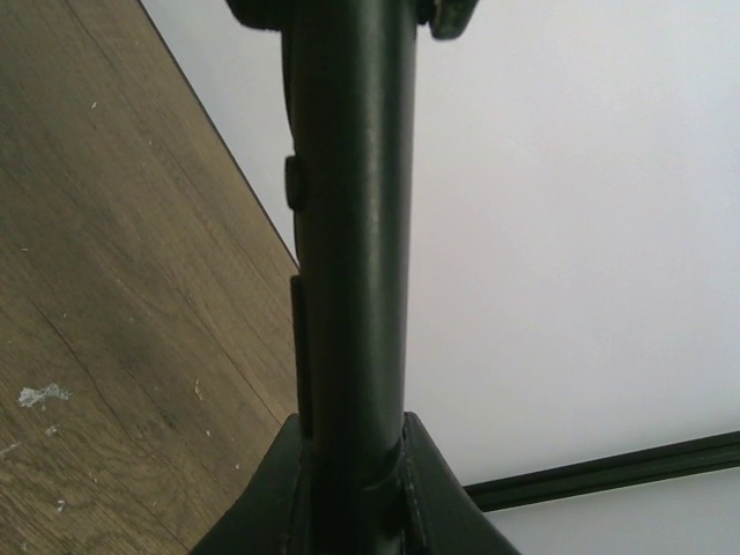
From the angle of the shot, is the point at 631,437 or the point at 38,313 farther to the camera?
the point at 631,437

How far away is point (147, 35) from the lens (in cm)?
37.7

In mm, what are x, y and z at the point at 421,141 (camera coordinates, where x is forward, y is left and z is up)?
(446, -53, 134)

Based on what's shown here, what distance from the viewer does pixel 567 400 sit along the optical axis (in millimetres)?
586

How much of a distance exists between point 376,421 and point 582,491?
68.8cm

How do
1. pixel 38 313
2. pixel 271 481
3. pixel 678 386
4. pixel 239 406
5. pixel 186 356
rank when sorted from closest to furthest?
pixel 271 481 < pixel 38 313 < pixel 186 356 < pixel 239 406 < pixel 678 386

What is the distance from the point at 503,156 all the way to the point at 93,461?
0.408 metres

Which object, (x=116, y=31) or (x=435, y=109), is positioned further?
(x=435, y=109)

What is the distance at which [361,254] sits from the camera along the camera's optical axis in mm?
59

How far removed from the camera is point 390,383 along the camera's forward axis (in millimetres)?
67

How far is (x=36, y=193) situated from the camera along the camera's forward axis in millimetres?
233

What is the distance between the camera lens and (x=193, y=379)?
0.290 meters

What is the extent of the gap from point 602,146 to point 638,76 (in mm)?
63

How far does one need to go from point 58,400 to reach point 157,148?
0.203 meters

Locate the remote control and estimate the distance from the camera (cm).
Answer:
(353, 231), 5.8 cm

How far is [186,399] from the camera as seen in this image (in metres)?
0.279

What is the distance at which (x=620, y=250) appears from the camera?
477 millimetres

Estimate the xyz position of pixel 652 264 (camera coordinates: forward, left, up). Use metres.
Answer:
(0.481, -0.306, 0.014)
